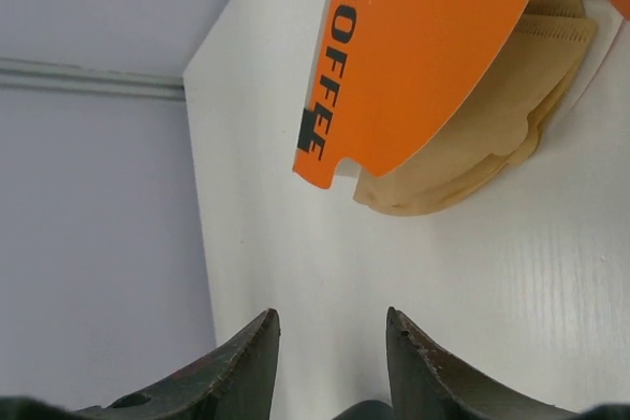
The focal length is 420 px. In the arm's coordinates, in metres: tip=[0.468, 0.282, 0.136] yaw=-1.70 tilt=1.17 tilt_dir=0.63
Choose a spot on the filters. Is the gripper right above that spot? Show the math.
Filters: pixel (506, 129)
Going straight down, the gripper lands at: (524, 287)
Gap right in the picture ≈ 0.003 m
Gap up in the picture ≈ 0.073 m
Picture right, in the arm's axes = (cos(yaw), sin(yaw)) = (cos(-1.70), sin(-1.70)) = (-0.129, -0.992)
Picture up, in the arm's axes = (-sin(yaw), cos(yaw)) = (0.992, -0.129)
Move = gap right * picture right + gap up * picture up = 0.003 * (-0.129, -0.992) + 0.073 * (0.992, -0.129) = (0.072, -0.012) m
New position = tip + move = (0.468, 0.282) + (0.072, -0.012) = (0.540, 0.270) m
Length of the move = sqrt(0.072^2 + (-0.012)^2) = 0.073 m
Lined up (within 0.02 m)? 0.073 >= 0.02, so no
